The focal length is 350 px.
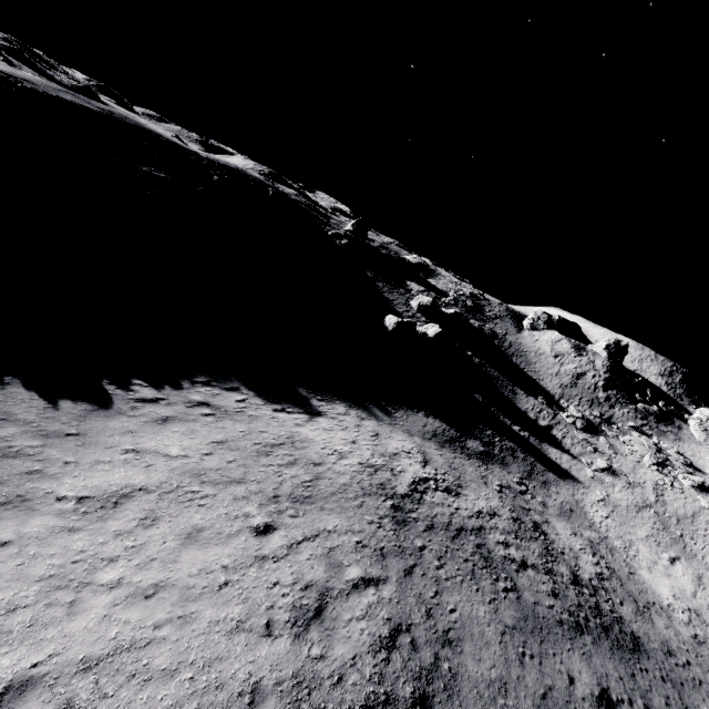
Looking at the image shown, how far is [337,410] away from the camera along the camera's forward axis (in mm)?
20641

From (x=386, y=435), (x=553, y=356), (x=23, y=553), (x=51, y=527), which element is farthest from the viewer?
(x=553, y=356)

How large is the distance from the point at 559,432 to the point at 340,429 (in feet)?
83.1

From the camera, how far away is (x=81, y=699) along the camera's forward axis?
20.0 ft

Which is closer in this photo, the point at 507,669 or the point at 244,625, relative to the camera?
the point at 244,625

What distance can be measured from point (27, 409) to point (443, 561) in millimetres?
14845

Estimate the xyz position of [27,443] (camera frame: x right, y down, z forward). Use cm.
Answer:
(-909, 248, 984)

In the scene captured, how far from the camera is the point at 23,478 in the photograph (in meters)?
9.03

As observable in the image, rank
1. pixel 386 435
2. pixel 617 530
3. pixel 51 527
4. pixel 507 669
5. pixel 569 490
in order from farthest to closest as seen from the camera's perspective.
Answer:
pixel 569 490 > pixel 617 530 > pixel 386 435 > pixel 507 669 > pixel 51 527

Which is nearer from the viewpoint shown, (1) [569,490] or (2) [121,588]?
(2) [121,588]

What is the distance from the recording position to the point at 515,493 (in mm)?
23234

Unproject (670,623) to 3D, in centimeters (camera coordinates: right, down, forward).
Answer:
(1659, 1409, 1859)

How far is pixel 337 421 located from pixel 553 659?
1252 centimetres

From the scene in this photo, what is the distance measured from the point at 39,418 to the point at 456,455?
21.6 meters

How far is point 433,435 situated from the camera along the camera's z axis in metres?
24.7

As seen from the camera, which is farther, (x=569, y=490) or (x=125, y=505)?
(x=569, y=490)

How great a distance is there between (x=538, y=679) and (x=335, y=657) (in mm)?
6987

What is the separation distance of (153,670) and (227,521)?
385 cm

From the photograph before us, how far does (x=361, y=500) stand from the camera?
14.2 meters

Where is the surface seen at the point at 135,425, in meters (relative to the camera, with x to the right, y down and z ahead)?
(-7.59, 2.48, 12.30)

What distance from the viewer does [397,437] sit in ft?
70.5

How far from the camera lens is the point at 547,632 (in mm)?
12859

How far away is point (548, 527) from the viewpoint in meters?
21.3
